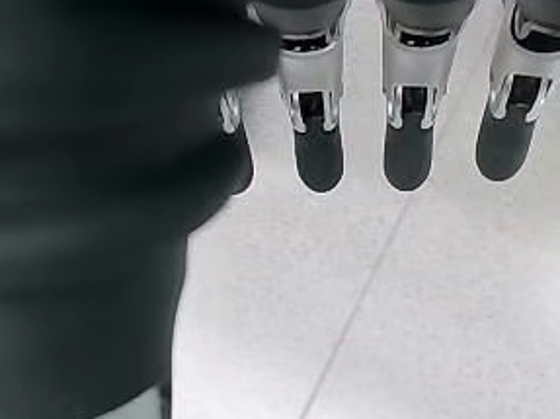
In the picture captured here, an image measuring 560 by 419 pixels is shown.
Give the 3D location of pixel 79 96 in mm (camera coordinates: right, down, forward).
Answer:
(-16, -9, 54)

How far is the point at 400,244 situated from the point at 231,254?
0.208m

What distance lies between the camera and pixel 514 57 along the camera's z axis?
0.537 ft

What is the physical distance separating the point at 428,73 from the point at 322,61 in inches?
1.13

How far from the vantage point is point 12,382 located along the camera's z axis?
6.3 cm

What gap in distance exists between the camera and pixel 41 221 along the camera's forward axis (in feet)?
0.187

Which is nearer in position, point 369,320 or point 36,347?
point 36,347

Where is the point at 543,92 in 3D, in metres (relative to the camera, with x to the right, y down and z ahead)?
(0.073, -0.032, 0.176)

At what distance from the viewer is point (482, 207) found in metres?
0.690

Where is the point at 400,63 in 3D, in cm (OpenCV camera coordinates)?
(3.2, -3.7, 16.9)

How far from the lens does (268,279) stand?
0.735 meters

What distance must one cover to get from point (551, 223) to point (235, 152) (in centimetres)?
66.7

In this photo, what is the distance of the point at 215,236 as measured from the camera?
0.781 m

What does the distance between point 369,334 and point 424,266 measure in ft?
0.324

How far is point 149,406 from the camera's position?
7.2 cm

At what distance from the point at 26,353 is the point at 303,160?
14.5cm

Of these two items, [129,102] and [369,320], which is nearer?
[129,102]

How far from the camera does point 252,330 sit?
2.349 feet

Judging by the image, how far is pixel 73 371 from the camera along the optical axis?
0.211 ft

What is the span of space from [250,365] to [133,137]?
2.191 ft
